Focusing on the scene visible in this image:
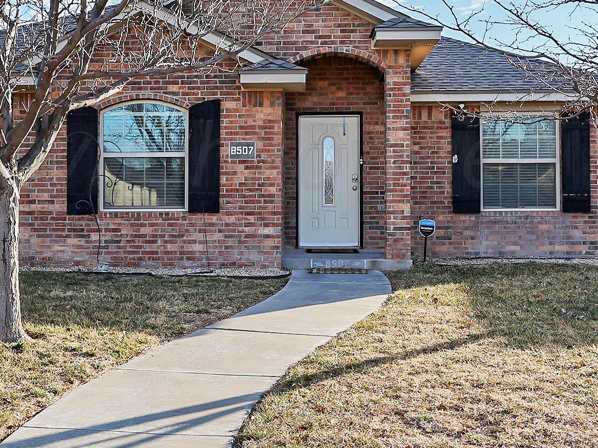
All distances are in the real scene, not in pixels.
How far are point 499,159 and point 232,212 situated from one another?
4.74m

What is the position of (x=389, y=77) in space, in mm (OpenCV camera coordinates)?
(1352, -2248, 12442)

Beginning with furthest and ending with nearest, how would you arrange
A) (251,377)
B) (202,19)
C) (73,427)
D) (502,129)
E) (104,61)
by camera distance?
1. (502,129)
2. (104,61)
3. (202,19)
4. (251,377)
5. (73,427)

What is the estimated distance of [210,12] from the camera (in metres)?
7.95

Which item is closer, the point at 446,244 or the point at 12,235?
the point at 12,235

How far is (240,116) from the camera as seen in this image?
11.8 meters

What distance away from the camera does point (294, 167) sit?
13.8 metres

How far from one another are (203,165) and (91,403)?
21.1ft

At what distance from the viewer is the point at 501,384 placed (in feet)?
20.2

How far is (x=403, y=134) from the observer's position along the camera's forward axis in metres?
12.4

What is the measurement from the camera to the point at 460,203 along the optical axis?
13608 millimetres

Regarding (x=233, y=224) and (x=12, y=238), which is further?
(x=233, y=224)

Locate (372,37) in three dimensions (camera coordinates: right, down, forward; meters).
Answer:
(1.08, -2.80, 12.19)

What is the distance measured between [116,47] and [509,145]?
7168 mm

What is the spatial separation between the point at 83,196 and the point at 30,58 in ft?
15.6

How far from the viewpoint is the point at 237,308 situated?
935cm

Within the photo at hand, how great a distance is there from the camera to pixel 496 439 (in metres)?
5.01

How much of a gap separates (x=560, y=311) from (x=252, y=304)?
11.1 feet

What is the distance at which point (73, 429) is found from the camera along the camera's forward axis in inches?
201

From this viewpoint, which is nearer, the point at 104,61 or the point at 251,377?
the point at 251,377

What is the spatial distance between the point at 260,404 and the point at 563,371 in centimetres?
247

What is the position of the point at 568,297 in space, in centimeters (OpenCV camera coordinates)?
(316, 85, 1001)

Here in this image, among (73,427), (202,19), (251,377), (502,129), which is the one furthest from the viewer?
(502,129)
